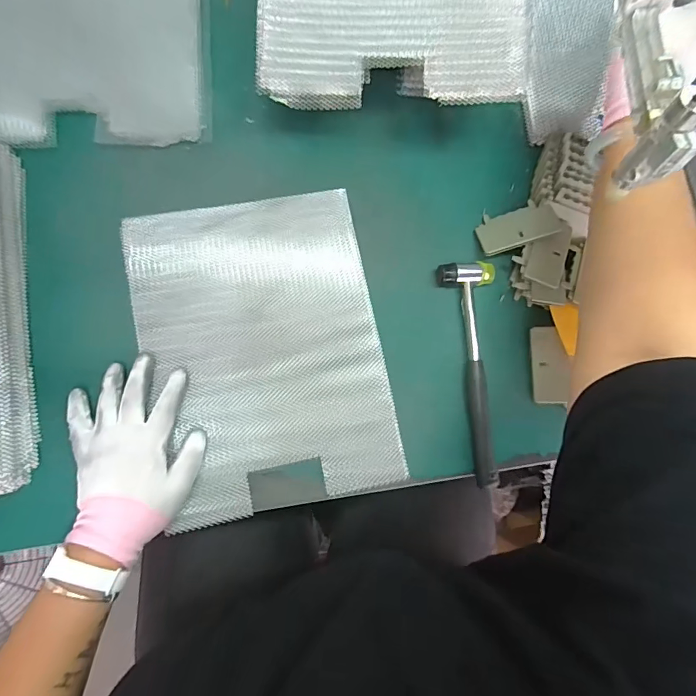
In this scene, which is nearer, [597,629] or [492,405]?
[597,629]

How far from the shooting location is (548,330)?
0.488 meters

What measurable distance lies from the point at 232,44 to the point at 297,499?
0.519 metres

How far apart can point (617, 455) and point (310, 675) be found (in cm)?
22.1

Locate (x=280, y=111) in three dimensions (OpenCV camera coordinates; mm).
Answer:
(-81, -282, 518)

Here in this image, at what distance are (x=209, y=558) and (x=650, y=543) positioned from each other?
1.658 ft

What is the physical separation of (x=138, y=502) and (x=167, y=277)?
0.224 meters

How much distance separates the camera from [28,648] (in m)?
0.328

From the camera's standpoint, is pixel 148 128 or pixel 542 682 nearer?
pixel 542 682

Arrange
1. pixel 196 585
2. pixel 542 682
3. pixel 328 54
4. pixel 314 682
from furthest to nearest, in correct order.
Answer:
pixel 196 585 → pixel 328 54 → pixel 314 682 → pixel 542 682

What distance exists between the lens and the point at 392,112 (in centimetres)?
52.6

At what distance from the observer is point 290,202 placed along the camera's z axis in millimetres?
488

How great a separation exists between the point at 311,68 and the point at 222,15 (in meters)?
0.185

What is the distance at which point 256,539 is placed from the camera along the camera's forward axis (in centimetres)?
57.4

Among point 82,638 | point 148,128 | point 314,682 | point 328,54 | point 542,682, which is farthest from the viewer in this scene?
point 148,128

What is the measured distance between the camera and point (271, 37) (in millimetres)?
414

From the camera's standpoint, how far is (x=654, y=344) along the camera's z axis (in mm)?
309

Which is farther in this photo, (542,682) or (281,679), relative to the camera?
(281,679)

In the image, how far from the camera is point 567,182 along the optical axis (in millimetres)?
494

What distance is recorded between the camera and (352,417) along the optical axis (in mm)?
466

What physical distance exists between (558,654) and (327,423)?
292 millimetres

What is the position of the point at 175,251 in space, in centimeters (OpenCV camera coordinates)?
(-18.4, -10.3, 46.1)

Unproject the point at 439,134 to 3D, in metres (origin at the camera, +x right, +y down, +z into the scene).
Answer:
(0.110, -0.258, 0.524)
